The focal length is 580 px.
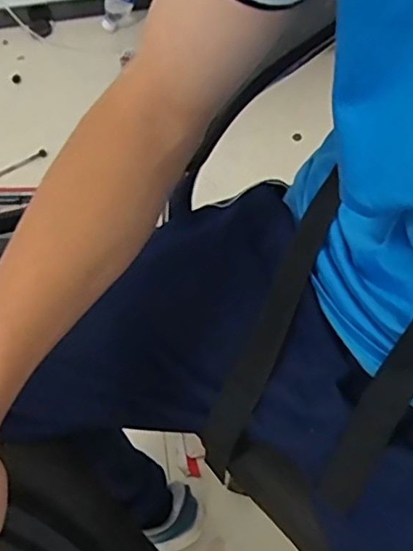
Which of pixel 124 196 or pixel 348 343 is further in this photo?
pixel 348 343

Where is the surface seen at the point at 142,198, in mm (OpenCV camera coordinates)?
(-40, -47, 370)

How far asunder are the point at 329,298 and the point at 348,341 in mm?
38

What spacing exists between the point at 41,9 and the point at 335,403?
1.44m

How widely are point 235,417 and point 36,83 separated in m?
1.23

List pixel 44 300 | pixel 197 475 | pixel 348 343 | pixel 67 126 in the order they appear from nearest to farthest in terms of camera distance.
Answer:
pixel 44 300
pixel 348 343
pixel 197 475
pixel 67 126

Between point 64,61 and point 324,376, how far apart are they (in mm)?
1281

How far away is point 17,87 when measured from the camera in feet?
4.77

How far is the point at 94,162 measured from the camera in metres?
0.35

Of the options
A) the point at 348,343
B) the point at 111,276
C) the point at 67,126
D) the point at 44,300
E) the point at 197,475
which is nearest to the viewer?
the point at 44,300

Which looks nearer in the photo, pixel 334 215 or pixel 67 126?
pixel 334 215

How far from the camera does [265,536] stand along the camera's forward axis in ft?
2.85

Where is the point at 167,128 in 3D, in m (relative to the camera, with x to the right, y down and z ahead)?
(-0.024, -0.088, 0.366)

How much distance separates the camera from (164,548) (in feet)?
2.83

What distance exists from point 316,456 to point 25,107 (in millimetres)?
1224

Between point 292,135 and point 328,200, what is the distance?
3.000 feet

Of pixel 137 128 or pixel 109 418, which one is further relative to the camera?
pixel 109 418

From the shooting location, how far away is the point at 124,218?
1.186 ft

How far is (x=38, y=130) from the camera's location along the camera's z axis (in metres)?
1.38

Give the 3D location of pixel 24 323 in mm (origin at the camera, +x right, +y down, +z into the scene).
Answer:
(-103, 28, 329)

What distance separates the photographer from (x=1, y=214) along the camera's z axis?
1122 millimetres

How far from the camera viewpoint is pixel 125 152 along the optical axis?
1.157 ft

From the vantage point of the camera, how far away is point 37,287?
1.100ft
